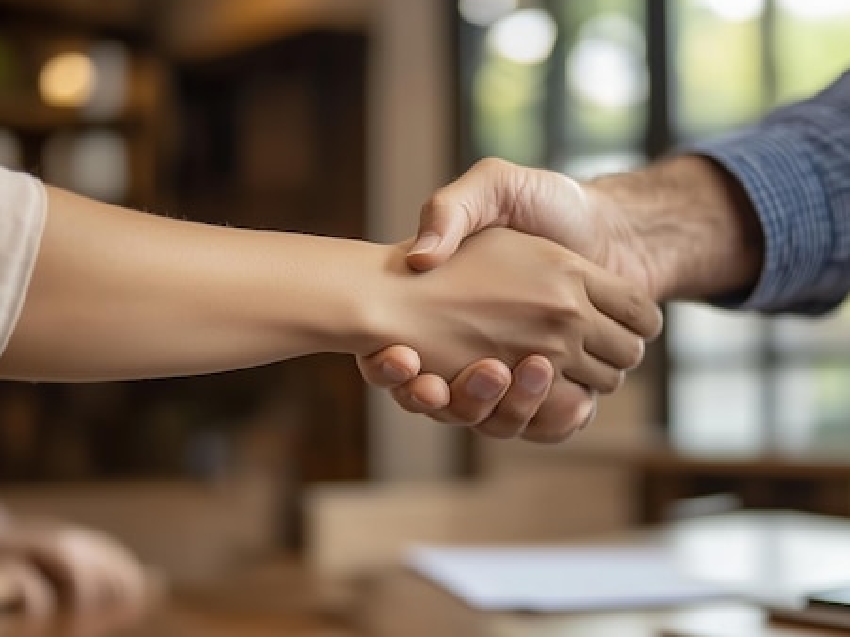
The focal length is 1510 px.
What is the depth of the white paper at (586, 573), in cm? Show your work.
Opposite edges: (405, 557), (728, 595)
True size ≈ 28.9 cm
Size in pixels = √((728 - 405)² + (595 - 557)²) = 325 px
Depth = focal length × true size / size in pixels = 1510 × 28.9 / 325 = 134.3 cm
